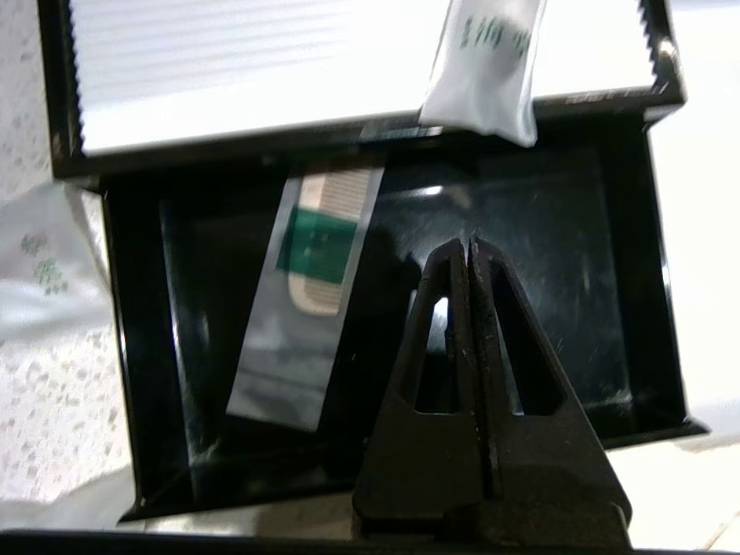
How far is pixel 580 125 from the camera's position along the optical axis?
0.18 metres

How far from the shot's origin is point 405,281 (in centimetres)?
22.2

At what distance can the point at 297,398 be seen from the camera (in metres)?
0.22

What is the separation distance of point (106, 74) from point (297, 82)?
0.213ft

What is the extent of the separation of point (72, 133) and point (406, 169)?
122 mm

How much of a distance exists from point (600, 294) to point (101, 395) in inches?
8.89

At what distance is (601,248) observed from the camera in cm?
21.4

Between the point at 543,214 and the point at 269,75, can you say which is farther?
the point at 543,214

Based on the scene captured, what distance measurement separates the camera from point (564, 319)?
214 mm

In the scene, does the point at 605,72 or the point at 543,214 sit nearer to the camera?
the point at 605,72

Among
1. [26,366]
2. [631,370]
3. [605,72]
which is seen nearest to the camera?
[605,72]

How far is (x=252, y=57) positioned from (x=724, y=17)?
1.296 feet

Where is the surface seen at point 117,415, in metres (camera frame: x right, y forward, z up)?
(-0.112, 0.237, -0.062)

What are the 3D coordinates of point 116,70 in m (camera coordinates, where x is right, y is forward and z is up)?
(-0.085, 0.182, 0.070)

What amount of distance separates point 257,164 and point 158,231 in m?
0.06

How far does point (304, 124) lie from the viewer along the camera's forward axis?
17.5 cm

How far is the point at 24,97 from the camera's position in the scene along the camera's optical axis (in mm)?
254

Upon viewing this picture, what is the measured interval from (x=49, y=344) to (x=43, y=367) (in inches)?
0.42

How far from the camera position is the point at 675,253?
0.36m

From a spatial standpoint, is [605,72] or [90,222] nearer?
[605,72]

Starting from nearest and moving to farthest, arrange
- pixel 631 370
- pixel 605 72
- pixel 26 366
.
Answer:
1. pixel 605 72
2. pixel 631 370
3. pixel 26 366

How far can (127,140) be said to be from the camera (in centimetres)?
17.9

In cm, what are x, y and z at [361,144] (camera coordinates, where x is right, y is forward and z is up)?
(-0.3, 17.7, 4.6)
